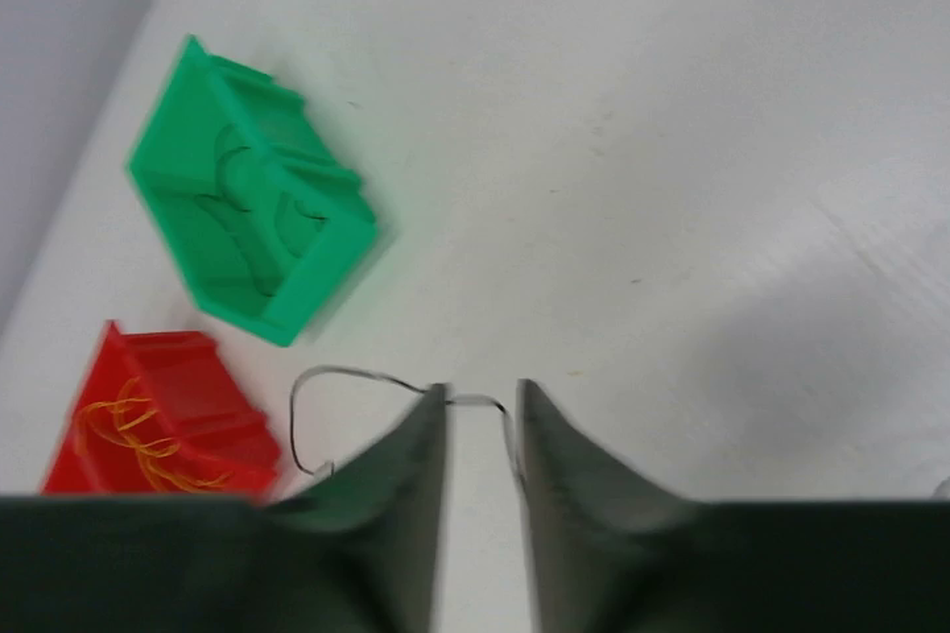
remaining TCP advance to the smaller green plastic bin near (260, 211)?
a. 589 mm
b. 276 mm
b. 276 mm
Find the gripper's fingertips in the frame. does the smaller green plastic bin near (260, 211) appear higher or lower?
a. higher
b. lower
a. higher
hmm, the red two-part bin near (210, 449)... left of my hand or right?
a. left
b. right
a. left
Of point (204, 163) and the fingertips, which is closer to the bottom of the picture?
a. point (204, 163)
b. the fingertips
b. the fingertips
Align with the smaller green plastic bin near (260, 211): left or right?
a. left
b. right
a. left
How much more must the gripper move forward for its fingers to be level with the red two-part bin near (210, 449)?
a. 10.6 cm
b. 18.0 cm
a. 10.6 cm
